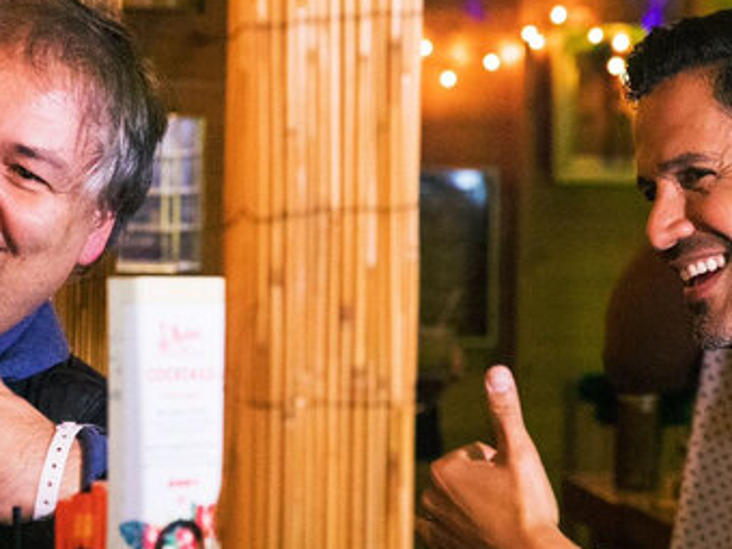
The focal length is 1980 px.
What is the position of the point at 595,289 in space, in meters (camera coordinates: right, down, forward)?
(0.88, 0.06, 7.68)

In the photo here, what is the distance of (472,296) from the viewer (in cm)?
758

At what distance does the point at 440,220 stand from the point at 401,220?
603 centimetres

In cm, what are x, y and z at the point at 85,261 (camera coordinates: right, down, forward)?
(-37, -2, 260)

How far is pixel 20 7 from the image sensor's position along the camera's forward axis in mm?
2478

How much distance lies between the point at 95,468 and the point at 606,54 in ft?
18.3

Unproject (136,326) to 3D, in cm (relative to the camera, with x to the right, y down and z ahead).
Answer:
(-19, 4, 167)

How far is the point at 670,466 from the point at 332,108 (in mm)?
5680

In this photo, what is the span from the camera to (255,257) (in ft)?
4.92

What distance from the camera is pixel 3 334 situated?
2.51 metres

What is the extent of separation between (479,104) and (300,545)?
6.20 metres

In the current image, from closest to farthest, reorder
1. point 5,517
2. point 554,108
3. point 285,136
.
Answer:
point 285,136
point 5,517
point 554,108

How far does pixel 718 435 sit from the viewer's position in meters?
3.72

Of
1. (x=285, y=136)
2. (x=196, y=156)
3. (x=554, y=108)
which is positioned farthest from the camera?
(x=554, y=108)

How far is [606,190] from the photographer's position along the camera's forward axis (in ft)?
25.2

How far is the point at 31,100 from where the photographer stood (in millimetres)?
2411

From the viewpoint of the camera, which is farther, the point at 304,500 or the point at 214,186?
the point at 214,186

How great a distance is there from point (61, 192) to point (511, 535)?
2.29ft

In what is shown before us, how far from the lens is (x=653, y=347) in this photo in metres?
4.35

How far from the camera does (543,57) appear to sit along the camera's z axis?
763 cm

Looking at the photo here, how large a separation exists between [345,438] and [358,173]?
201 millimetres

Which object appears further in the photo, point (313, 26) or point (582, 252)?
point (582, 252)
